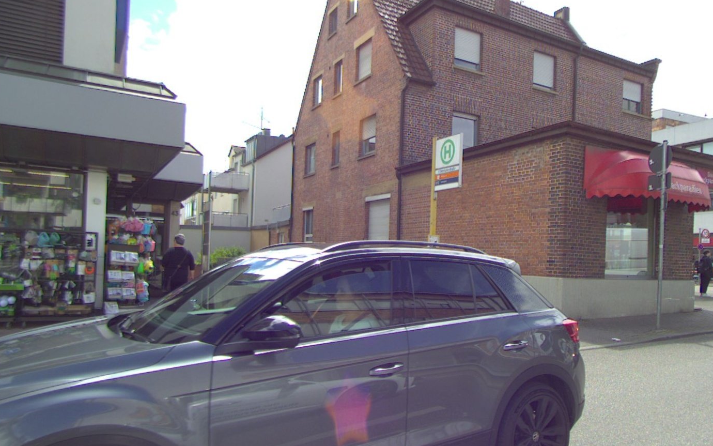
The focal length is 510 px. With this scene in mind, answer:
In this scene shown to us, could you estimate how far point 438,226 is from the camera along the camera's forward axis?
15.0m

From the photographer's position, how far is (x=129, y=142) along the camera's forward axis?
27.5 ft

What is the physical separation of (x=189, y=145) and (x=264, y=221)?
1578cm

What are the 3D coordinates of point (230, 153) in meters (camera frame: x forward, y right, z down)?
(44.73, -10.92, -5.73)

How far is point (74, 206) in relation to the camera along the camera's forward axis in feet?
29.3

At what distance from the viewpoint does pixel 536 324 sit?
10.9 ft

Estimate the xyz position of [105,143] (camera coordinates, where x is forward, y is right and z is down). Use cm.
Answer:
(830, -401, -121)

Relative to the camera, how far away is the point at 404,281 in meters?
3.31

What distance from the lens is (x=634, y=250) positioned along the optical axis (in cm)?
1545

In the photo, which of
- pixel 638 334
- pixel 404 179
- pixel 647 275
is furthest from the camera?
pixel 404 179

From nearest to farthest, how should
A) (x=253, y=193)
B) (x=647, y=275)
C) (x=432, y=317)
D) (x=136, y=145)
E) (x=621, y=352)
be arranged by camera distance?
(x=432, y=317) < (x=621, y=352) < (x=136, y=145) < (x=647, y=275) < (x=253, y=193)

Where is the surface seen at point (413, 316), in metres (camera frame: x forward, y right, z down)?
(3.21, 0.37, 0.57)

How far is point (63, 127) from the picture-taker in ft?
25.9

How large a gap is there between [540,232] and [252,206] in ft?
81.1

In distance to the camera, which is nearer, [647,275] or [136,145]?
[136,145]

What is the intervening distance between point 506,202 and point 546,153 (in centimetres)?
160

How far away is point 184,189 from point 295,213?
1217 cm

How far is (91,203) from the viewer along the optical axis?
8.96m

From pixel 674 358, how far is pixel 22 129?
10.2m

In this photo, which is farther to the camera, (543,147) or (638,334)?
(543,147)

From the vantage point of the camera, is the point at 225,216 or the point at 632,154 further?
the point at 225,216

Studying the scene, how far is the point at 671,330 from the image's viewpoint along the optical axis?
31.8 feet

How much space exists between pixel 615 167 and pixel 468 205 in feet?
12.8
